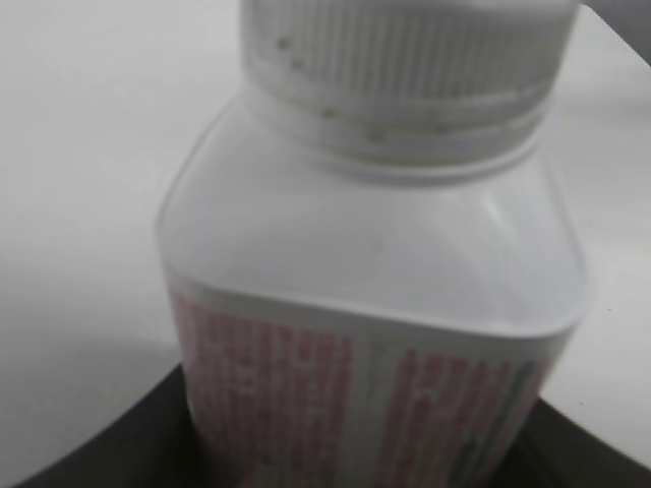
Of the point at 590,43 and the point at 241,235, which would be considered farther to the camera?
the point at 590,43

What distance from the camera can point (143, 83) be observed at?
10.48 inches

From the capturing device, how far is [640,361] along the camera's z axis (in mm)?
149

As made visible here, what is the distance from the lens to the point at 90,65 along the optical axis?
277 millimetres

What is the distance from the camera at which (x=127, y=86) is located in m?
0.262

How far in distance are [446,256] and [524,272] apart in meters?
0.027

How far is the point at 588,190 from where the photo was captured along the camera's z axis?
0.714ft

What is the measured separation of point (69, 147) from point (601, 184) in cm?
23.1

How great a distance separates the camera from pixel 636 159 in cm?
24.1

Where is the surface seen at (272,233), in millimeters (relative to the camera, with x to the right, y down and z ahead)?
(-18, 2, 170)

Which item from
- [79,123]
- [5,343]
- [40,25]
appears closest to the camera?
[5,343]

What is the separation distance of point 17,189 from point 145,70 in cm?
11.4

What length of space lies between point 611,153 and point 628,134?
0.025m

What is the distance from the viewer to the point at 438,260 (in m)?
0.171

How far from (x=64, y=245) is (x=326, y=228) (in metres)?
0.089

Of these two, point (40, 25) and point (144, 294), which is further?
point (40, 25)

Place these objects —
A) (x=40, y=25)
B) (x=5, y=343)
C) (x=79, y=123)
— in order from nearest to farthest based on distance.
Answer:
(x=5, y=343), (x=79, y=123), (x=40, y=25)

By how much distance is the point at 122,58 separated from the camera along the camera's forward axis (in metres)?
0.287

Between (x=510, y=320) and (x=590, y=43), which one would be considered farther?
(x=590, y=43)

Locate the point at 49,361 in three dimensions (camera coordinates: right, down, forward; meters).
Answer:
(-0.075, 0.036, 0.136)

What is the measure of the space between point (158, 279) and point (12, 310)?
0.134ft

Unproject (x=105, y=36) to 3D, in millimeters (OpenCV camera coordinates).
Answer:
(-135, -117, 309)

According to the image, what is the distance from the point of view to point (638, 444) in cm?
12.9
